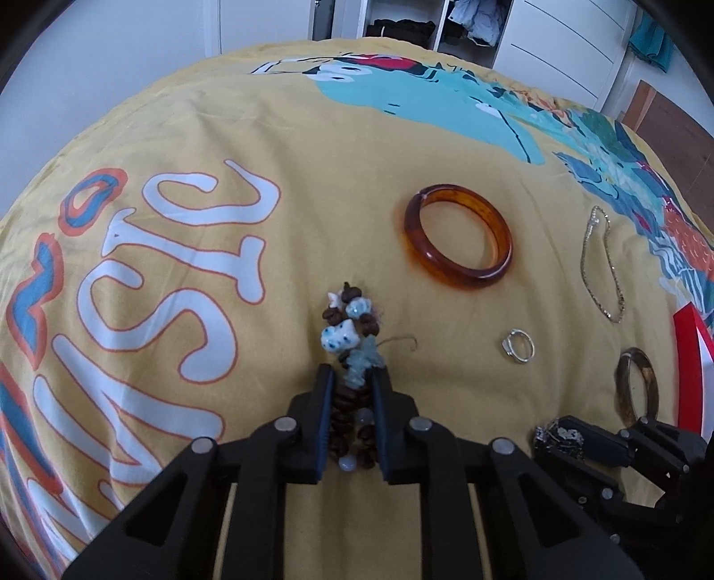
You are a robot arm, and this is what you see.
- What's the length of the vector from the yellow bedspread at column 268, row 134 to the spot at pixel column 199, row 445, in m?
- About 0.224 meters
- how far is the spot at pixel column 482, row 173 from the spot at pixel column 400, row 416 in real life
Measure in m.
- About 0.207 meters
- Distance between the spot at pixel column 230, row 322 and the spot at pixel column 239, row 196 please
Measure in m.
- About 0.084 meters
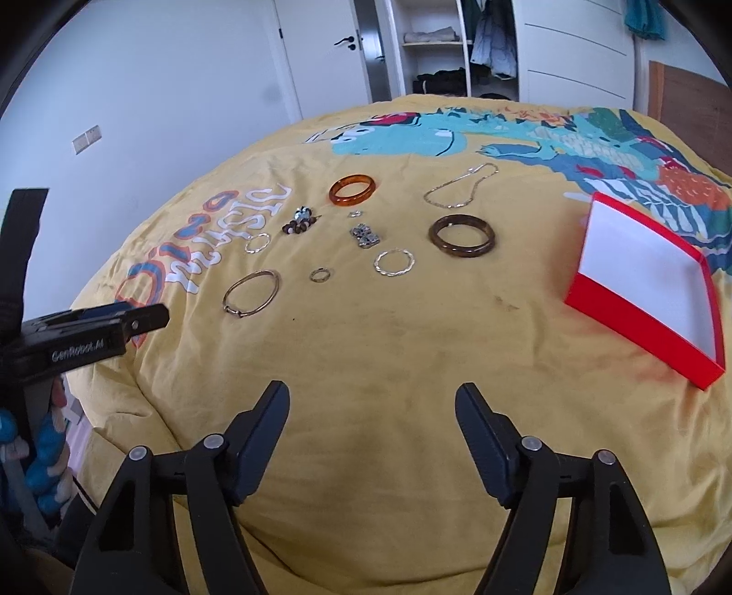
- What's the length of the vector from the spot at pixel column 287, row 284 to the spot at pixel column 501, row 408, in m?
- About 0.230 meters
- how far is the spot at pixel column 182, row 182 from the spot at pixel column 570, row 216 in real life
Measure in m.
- About 1.844 meters
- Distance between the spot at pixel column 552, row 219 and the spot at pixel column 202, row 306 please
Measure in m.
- About 0.437 meters
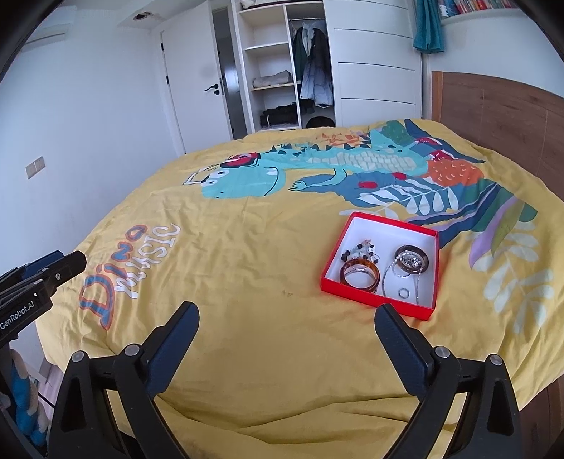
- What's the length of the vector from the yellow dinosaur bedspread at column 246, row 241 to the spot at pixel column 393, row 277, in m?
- About 0.333 meters
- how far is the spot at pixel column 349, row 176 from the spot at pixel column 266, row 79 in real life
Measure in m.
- About 1.449 meters
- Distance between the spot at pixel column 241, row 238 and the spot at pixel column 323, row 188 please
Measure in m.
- About 0.297 meters
